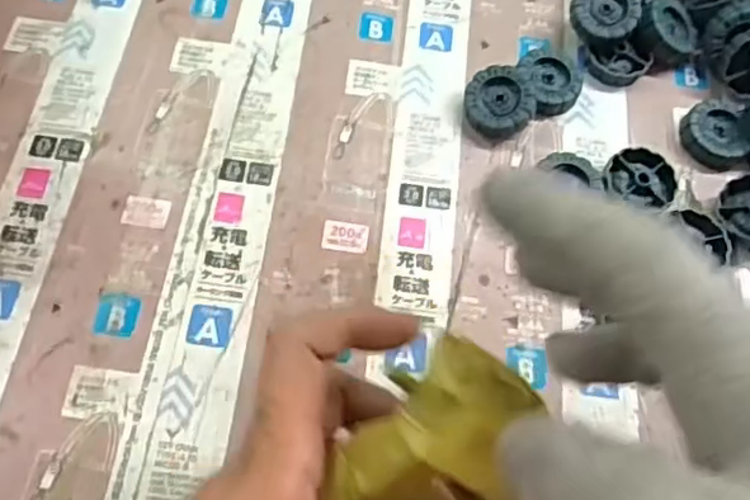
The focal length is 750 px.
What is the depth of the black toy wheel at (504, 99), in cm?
41.9
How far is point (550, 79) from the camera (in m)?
0.426
